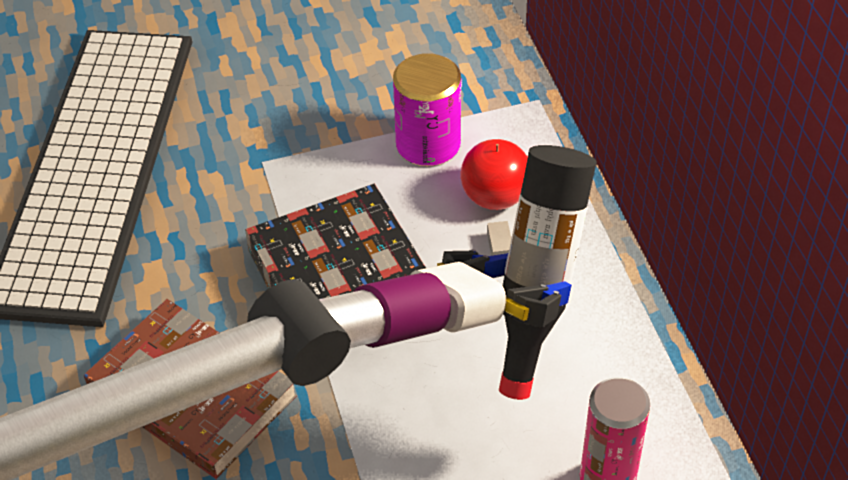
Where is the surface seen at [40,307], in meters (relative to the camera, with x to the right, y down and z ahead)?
(-0.394, 0.069, 1.476)

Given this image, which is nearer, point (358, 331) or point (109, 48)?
point (358, 331)

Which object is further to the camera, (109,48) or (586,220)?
(109,48)

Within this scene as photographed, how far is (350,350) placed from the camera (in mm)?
1451

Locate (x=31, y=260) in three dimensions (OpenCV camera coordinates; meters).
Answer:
(-0.413, 0.022, 1.513)

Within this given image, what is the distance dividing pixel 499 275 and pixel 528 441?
0.600 feet

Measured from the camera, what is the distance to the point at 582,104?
240.8 cm

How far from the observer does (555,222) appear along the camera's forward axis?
4.065 feet

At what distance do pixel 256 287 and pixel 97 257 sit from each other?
0.172m

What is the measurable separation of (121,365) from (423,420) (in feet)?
0.993

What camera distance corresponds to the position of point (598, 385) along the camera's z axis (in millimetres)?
1260

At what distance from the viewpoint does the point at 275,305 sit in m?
1.082

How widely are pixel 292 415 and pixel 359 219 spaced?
23.1 centimetres

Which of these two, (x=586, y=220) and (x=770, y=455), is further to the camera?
(x=770, y=455)

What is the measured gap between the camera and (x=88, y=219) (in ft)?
5.089

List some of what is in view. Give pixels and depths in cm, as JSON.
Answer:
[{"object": "bottle", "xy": [543, 248], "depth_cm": 124.8}]

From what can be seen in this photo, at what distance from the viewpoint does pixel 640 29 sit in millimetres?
2061

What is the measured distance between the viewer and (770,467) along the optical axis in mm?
1969
